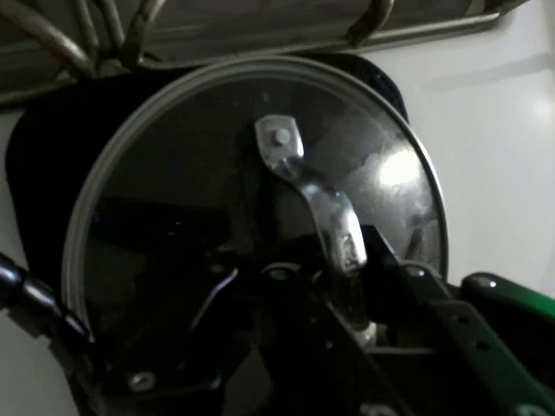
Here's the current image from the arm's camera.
How far away does point (159, 23) sit from the point where this was shot?
17.9 cm
Depth-wise, which is further back, point (308, 287) or point (183, 184)?
point (183, 184)
Is distance camera to point (259, 120) smaller than 40 cm? Yes or no?
yes
Compute the depth of point (359, 156) in camera coordinates.
19.0 cm
What is the direct line distance between point (359, 156) and point (155, 43)?
10.0 cm
Length of the straight line joining point (183, 184) and point (259, 120)?
3.9 cm
Using depth, how far is point (159, 23) from point (288, 144)?
7.6 cm
